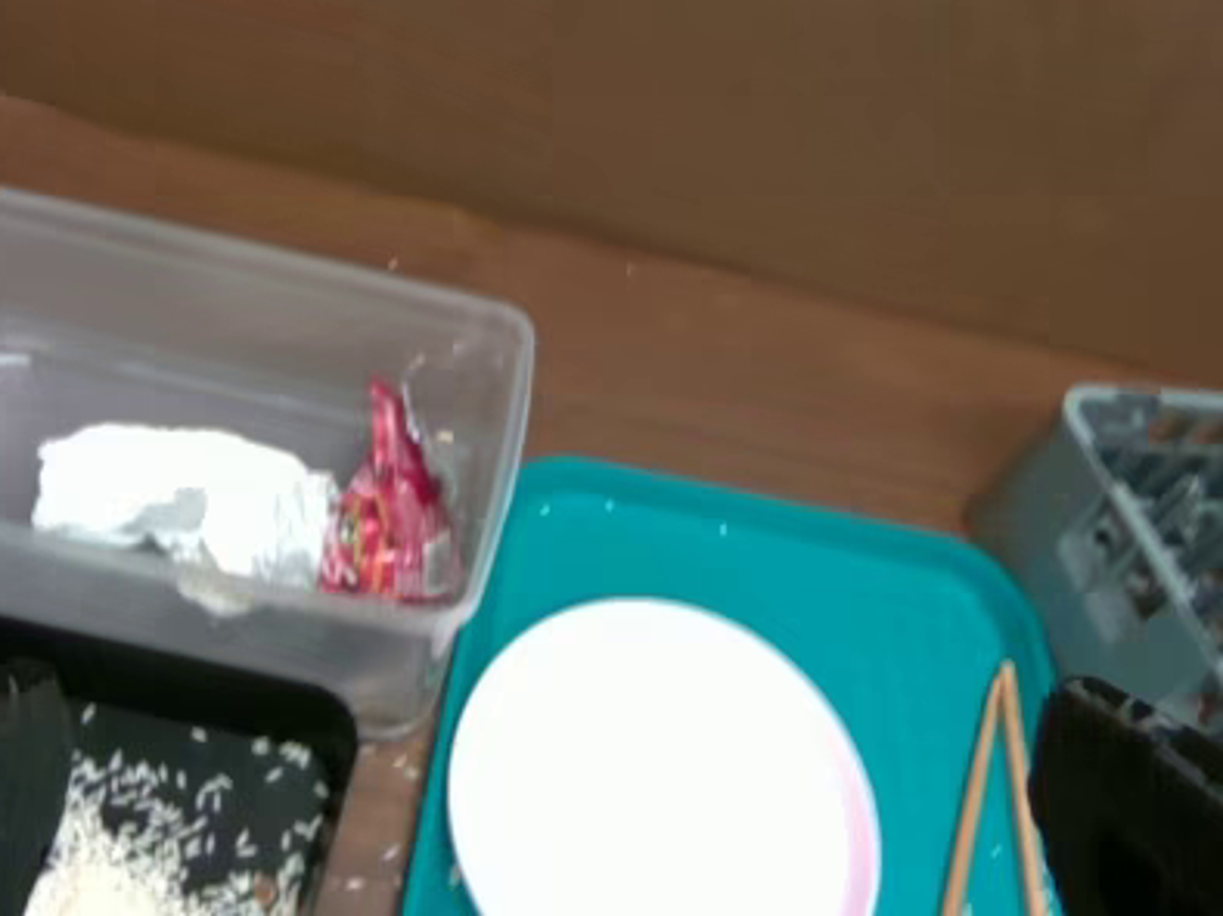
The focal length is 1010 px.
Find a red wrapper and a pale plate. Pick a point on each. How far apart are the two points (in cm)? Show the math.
Red wrapper: at (389, 548), depth ≈ 46.9 cm
Pale plate: at (659, 787), depth ≈ 44.5 cm
Gap across the image ≈ 16.0 cm
Depth gap = 46.9 - 44.5 = 2.4 cm
Straight-line distance = √(gap across the image² + depth gap²) = √(16.0² + 2.4²) = 16.2 cm
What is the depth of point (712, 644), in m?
0.488
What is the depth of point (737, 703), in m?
0.478
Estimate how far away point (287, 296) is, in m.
0.511
